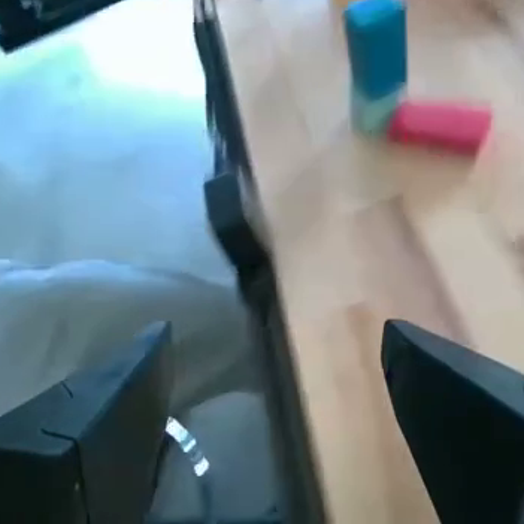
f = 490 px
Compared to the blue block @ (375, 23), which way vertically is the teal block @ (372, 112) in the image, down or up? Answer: Down.
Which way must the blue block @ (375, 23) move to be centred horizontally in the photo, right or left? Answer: Left.
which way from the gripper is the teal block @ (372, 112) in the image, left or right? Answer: Right.
